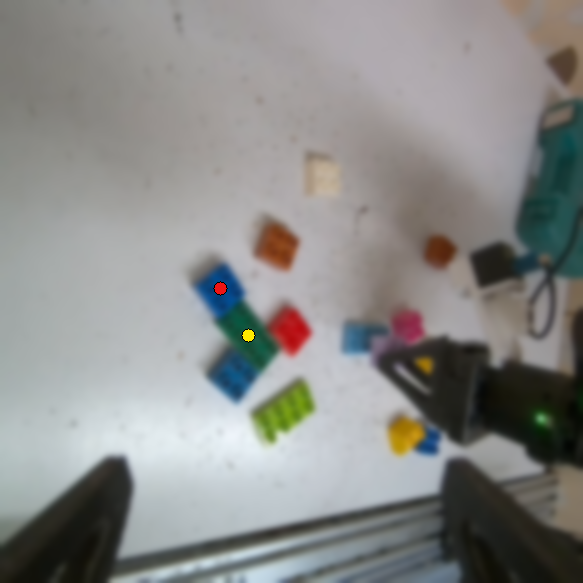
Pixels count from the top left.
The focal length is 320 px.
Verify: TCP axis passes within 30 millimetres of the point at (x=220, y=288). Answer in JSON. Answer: {"estimate": false}
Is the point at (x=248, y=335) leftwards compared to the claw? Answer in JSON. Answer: {"estimate": true}
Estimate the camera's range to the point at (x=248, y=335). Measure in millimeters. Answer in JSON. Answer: {"estimate_mm": 293}
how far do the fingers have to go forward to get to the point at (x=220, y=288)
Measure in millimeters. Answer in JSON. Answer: {"estimate_mm": 179}
